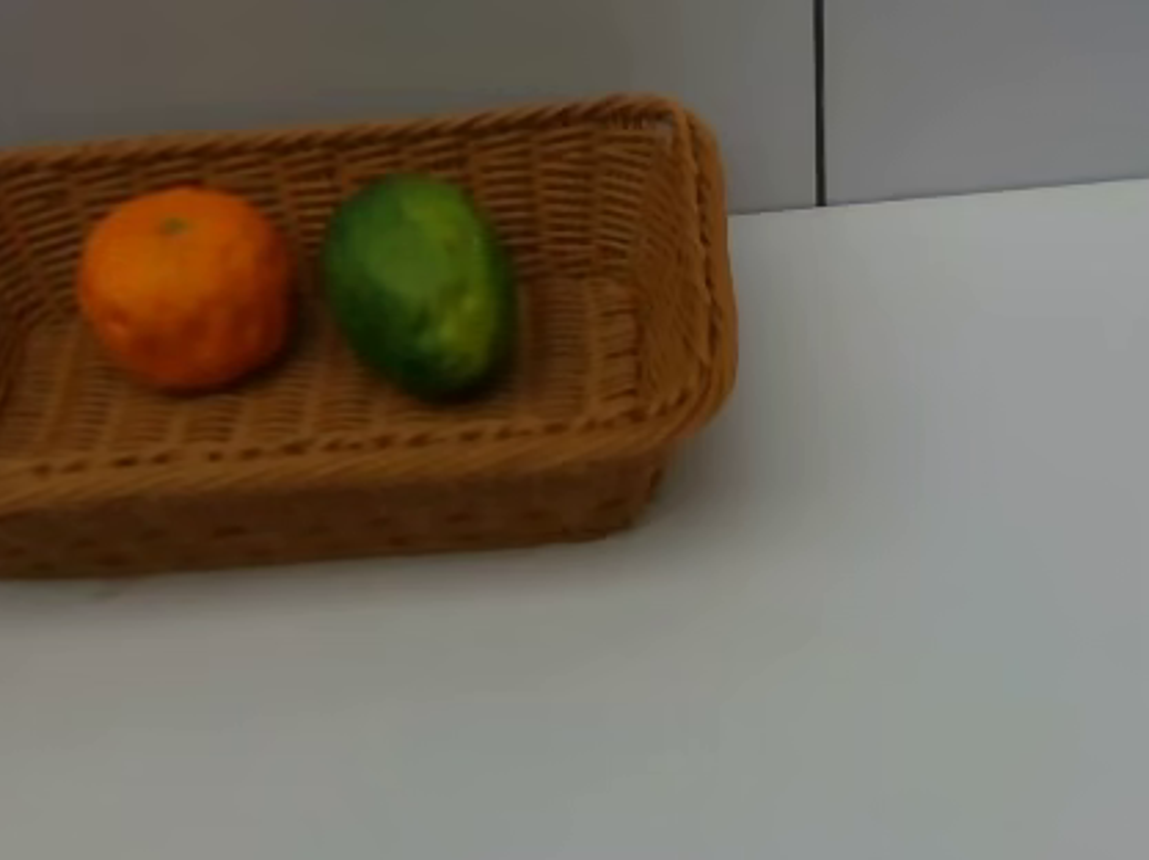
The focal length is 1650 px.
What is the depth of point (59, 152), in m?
0.600
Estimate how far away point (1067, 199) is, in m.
0.653
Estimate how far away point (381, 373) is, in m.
0.580
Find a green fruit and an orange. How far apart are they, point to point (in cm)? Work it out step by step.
Green fruit: at (420, 285), depth ≈ 55.6 cm
Orange: at (188, 274), depth ≈ 57.0 cm
Difference in the image plane ≈ 8.1 cm
Depth difference = 57.0 − 55.6 = 1.4 cm
Straight-line distance = √(difference in the image plane² + depth difference²) = √(8.1² + 1.4²) = 8.2 cm
